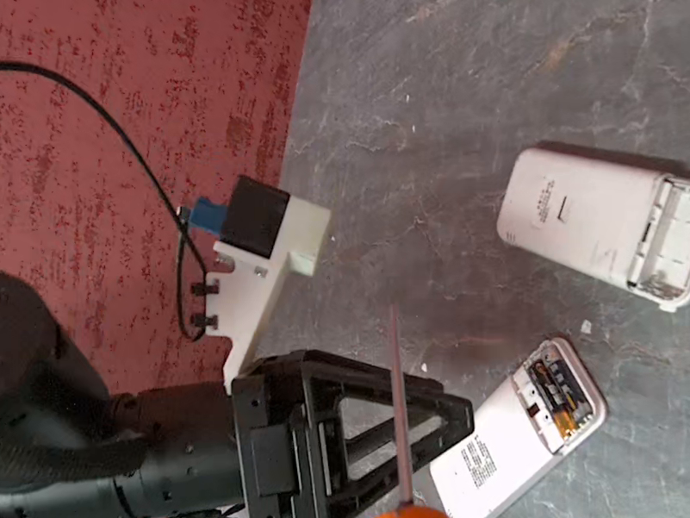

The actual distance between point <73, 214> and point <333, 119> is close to 295 mm.
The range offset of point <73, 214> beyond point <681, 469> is 430 mm.
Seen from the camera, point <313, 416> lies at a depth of 234 mm.
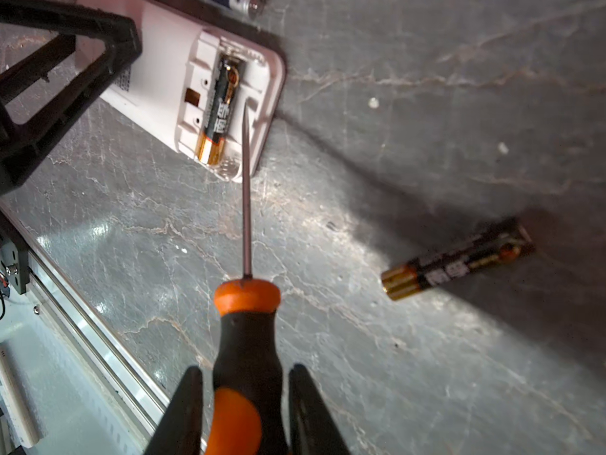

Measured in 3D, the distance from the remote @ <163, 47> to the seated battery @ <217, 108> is 35 mm.
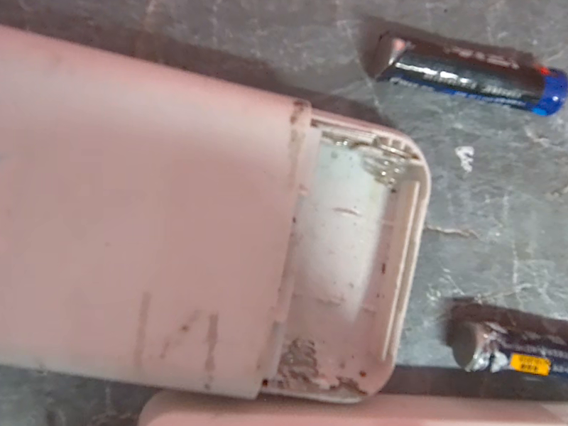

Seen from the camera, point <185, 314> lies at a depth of 85 mm.
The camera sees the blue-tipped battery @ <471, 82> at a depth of 101 mm.
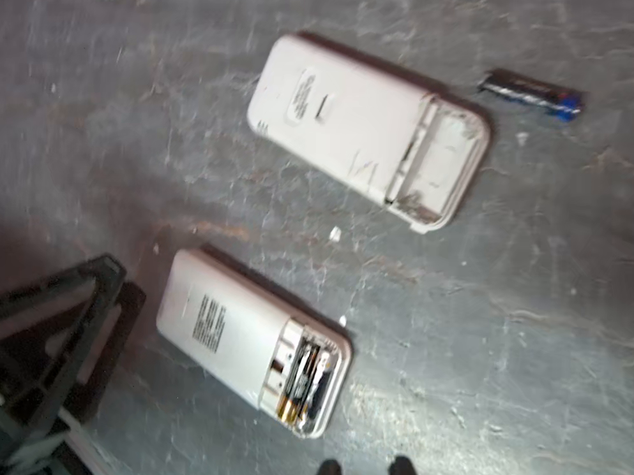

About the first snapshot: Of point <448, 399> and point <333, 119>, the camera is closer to point <448, 399>.
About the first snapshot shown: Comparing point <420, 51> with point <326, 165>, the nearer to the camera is point <420, 51>.
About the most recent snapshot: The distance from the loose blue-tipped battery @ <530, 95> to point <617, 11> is 47 mm.
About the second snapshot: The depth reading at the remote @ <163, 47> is 126 mm.
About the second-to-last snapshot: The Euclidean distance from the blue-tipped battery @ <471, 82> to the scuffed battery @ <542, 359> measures 60 mm.
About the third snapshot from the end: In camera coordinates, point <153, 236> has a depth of 194 mm.
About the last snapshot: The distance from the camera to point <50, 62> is 397 mm.
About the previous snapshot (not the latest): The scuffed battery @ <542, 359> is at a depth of 108 mm.
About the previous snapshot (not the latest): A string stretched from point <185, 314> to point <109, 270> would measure 15 mm.
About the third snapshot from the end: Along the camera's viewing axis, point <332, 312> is 148 mm out.
